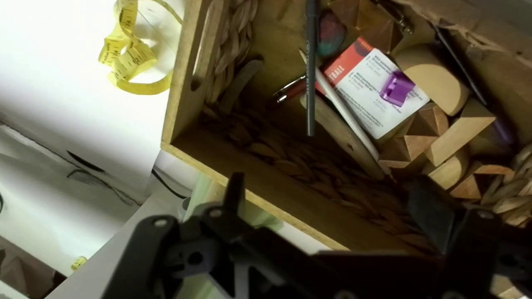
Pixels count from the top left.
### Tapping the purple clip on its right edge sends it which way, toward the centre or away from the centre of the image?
Toward the centre.

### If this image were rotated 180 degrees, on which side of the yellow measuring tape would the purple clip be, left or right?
Left.

